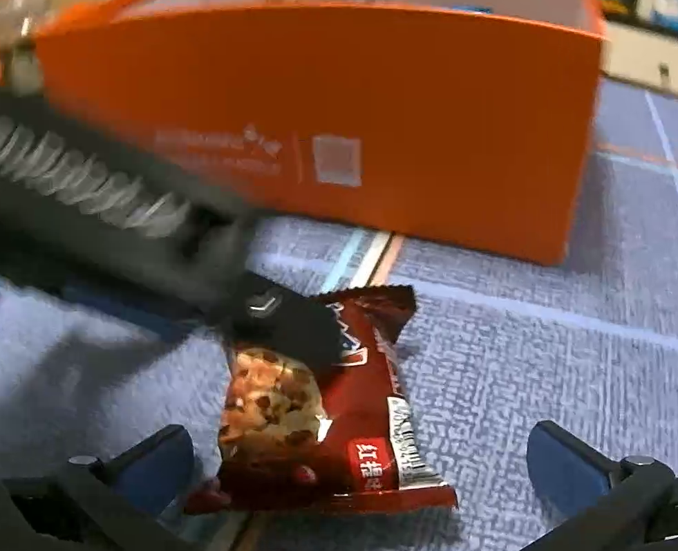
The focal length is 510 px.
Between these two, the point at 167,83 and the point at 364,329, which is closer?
the point at 364,329

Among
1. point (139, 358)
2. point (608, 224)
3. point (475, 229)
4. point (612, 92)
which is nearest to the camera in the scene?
point (139, 358)

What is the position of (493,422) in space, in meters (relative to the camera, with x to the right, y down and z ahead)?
(0.049, 0.046, 0.153)

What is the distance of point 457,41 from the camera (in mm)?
159

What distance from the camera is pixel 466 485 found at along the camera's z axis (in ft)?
0.452

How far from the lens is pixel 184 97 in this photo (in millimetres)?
218

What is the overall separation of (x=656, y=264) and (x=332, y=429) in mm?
172

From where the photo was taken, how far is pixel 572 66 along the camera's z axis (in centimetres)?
14.9

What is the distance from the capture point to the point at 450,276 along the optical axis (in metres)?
0.206

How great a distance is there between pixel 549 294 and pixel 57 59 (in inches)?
10.62

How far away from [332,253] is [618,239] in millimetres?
135

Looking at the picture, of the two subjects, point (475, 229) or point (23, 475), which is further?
point (475, 229)

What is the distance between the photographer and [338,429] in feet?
0.417

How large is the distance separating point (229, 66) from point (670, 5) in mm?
1359

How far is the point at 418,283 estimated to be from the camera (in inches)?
7.98

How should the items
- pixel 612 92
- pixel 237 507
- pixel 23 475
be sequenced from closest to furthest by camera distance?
pixel 237 507 < pixel 23 475 < pixel 612 92

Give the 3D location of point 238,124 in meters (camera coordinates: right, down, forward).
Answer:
(-0.044, -0.066, 0.217)

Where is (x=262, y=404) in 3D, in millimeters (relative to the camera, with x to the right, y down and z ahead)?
(-20, 34, 133)

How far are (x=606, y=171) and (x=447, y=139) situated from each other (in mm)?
140

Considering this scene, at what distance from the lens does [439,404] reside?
160 mm

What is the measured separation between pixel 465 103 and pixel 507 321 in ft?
0.268

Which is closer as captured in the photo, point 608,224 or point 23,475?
point 23,475

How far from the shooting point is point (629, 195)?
247 mm
